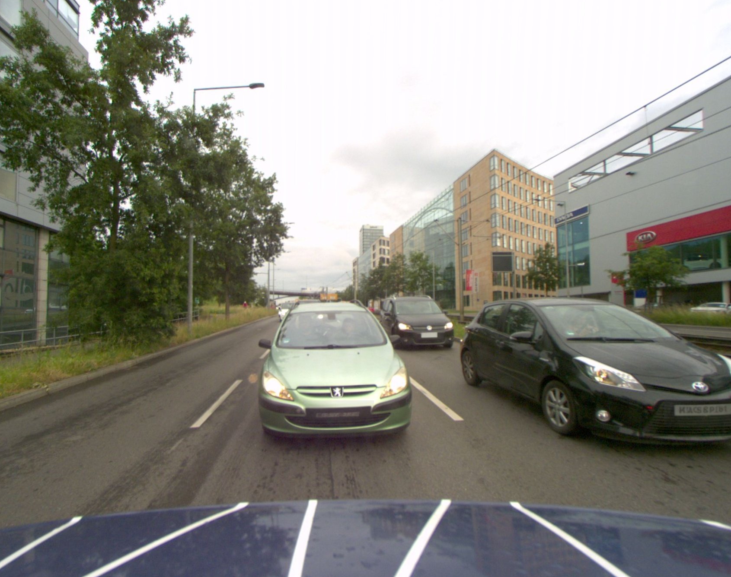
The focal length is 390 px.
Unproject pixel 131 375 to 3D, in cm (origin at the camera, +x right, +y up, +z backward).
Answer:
(-566, -210, -870)

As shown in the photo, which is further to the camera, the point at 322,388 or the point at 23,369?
the point at 23,369

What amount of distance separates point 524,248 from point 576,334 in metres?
79.9

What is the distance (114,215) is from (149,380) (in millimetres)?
6477

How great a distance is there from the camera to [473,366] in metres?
6.88

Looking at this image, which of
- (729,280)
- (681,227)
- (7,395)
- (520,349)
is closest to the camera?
(520,349)

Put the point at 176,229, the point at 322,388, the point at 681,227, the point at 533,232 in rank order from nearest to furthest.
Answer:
1. the point at 322,388
2. the point at 176,229
3. the point at 681,227
4. the point at 533,232

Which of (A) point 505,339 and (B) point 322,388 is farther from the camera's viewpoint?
(A) point 505,339

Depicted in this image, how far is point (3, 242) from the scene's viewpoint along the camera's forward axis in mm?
19878

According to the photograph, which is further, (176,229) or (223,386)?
(176,229)

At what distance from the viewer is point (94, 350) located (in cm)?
998

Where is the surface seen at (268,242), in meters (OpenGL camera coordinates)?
(-7.07, 3.25, -27.37)

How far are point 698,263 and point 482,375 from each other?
58831 millimetres

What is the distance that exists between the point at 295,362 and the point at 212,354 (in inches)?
334

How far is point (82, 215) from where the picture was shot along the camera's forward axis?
9.56m

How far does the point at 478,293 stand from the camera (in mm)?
78764

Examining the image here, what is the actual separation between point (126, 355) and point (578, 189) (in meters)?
57.4

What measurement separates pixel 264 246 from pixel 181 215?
1492 centimetres

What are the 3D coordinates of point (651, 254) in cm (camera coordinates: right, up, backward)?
(2057, 241, -3223)

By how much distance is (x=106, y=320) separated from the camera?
33.0ft

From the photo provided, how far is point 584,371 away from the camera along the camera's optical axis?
4313 mm

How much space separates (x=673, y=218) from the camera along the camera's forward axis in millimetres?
41878

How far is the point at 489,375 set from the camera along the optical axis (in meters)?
6.16
